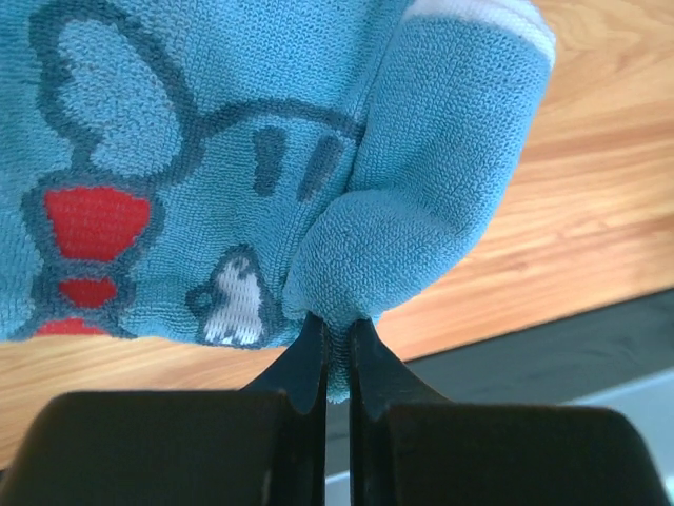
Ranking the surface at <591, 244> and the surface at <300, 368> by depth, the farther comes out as the surface at <591, 244>.
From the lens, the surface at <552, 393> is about 32.5 cm away.
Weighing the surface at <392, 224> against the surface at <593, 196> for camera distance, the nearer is the surface at <392, 224>.
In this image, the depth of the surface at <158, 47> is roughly 10.8 cm.
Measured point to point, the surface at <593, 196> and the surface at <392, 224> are 13.5 cm apart.
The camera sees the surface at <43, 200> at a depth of 12.5 cm.
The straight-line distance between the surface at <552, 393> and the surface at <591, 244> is 15.8 cm.
